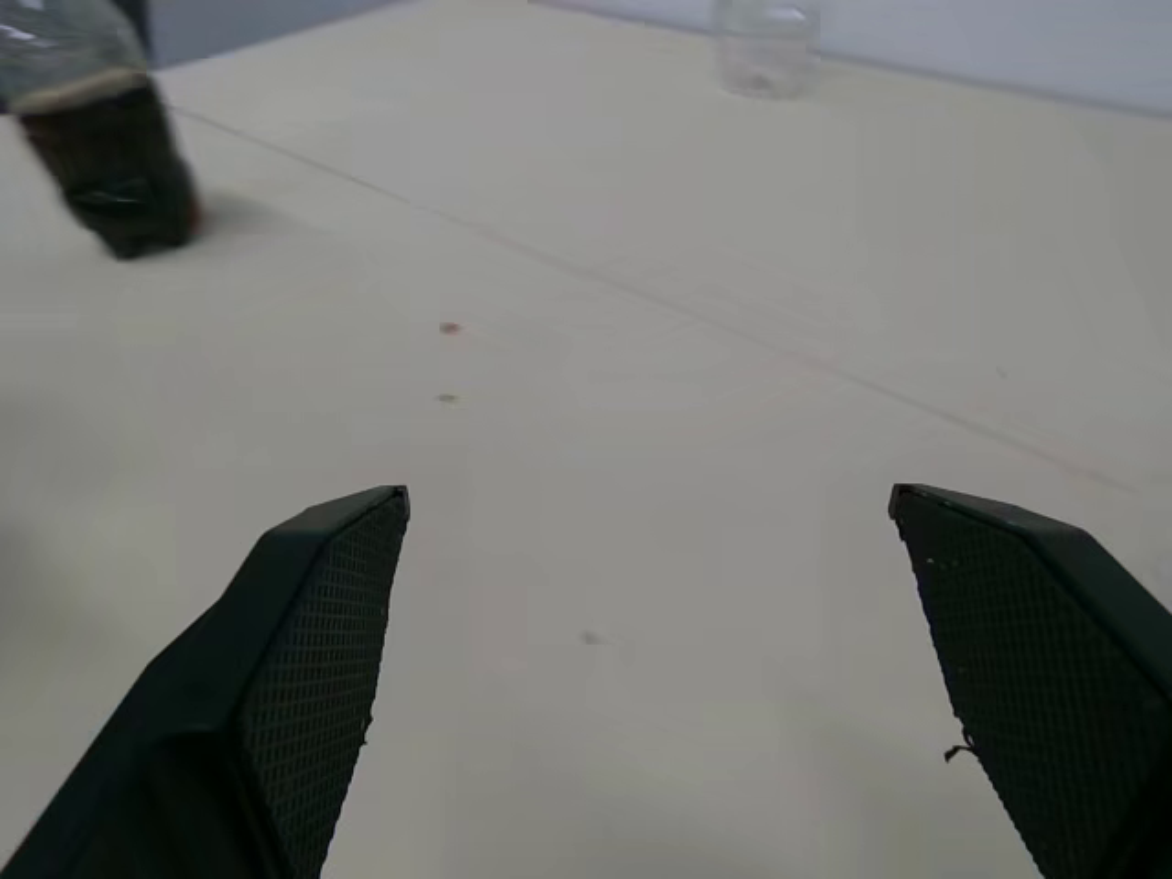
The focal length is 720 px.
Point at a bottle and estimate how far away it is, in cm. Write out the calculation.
Location: (766, 37)
Edges: (716, 49), (815, 49)
Size in the image = 815 - 716 = 99 px
True size ≈ 6.9 cm
Depth = focal length * true size / size in the image = 720 * 6.9 / 99 = 50.2 cm
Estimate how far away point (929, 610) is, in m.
0.093
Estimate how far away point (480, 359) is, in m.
0.307
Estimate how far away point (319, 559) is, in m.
0.072
